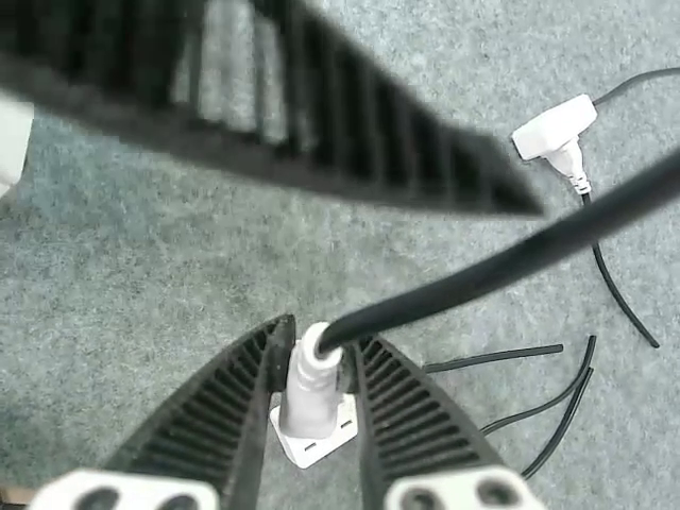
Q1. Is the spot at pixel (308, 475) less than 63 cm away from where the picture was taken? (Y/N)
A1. Y

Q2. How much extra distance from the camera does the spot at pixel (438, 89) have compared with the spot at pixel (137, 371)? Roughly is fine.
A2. roughly 7 cm

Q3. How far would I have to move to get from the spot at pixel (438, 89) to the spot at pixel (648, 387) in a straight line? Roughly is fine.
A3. roughly 25 cm

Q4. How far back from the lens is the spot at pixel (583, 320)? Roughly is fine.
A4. roughly 32 cm

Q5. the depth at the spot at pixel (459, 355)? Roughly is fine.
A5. roughly 29 cm

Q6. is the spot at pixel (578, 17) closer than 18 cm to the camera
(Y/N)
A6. N

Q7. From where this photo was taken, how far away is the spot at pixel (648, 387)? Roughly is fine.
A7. roughly 33 cm

